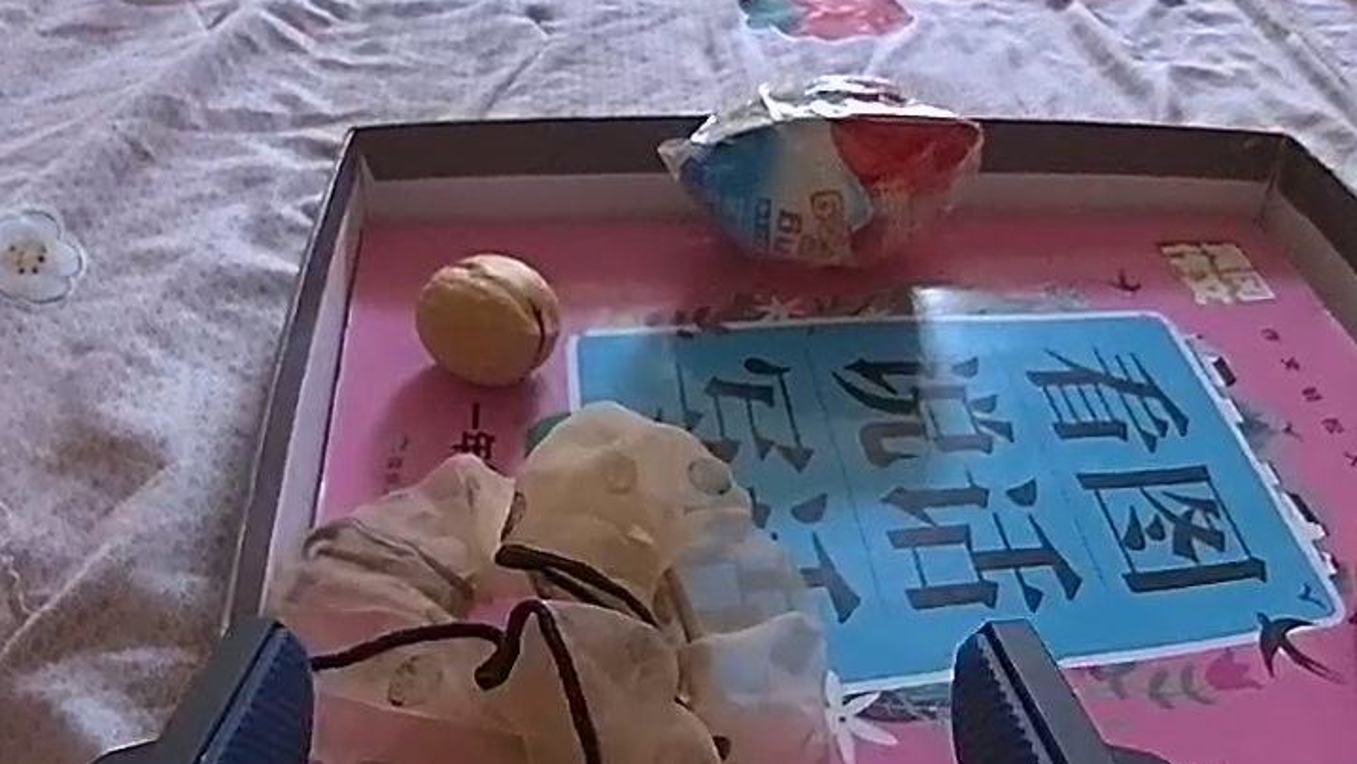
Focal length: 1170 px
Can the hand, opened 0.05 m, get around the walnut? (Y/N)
Y
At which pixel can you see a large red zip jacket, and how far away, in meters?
Not found
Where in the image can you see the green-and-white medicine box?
Can't see any green-and-white medicine box
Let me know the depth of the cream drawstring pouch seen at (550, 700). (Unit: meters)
0.162
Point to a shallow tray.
(310, 343)
